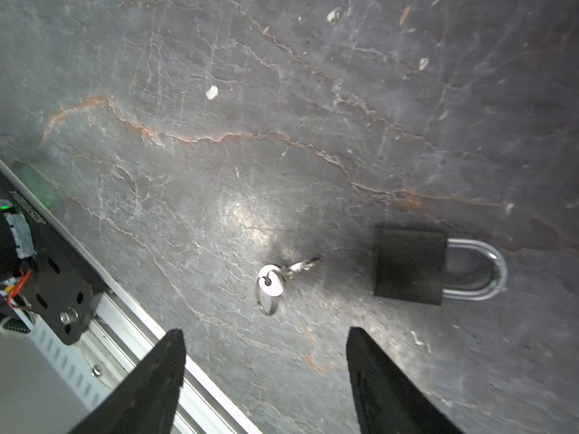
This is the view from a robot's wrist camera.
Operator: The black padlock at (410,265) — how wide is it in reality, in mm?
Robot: Around 31 millimetres, I'd say.
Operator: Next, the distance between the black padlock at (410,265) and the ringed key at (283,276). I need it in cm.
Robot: It's about 6.6 centimetres.
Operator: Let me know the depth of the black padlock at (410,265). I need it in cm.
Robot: 10.8 centimetres, roughly.
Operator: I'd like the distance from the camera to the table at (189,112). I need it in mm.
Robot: 150 millimetres, roughly.
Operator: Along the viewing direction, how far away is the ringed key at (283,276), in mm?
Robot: About 142 millimetres.
